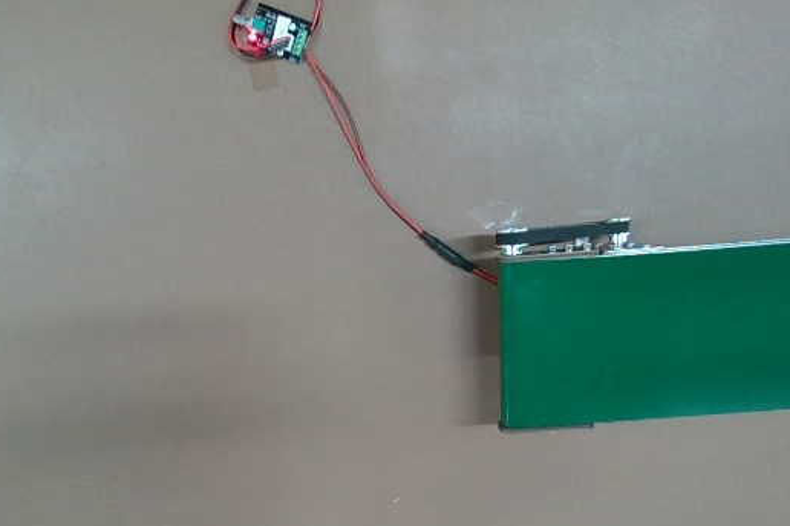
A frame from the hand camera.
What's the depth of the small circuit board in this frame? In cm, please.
50.4cm
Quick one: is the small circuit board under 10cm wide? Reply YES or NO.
YES
